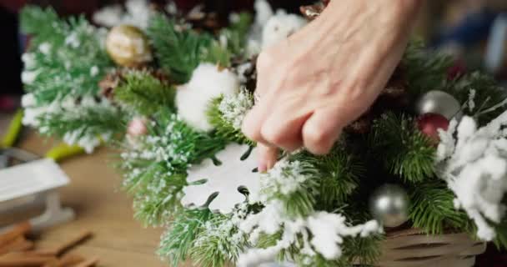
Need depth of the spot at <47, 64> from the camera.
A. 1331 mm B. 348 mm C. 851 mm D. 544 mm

C

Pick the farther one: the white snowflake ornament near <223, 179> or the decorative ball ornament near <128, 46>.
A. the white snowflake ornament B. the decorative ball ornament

B

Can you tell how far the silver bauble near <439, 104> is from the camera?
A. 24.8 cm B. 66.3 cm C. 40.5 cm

B

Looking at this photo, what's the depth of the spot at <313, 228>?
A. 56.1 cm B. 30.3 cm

A

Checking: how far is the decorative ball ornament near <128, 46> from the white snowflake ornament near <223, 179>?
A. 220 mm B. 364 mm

A

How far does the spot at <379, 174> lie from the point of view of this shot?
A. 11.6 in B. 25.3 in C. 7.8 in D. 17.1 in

B

